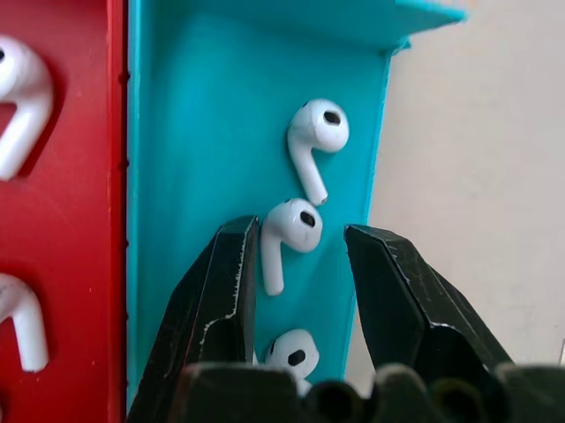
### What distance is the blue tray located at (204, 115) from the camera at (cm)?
about 9.4 cm

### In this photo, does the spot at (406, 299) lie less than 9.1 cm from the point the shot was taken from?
yes

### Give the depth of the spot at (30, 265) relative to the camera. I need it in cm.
about 8.9 cm

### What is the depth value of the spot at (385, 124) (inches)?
about 4.7 in

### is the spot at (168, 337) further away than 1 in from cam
yes

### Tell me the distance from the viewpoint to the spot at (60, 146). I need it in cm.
about 8.7 cm

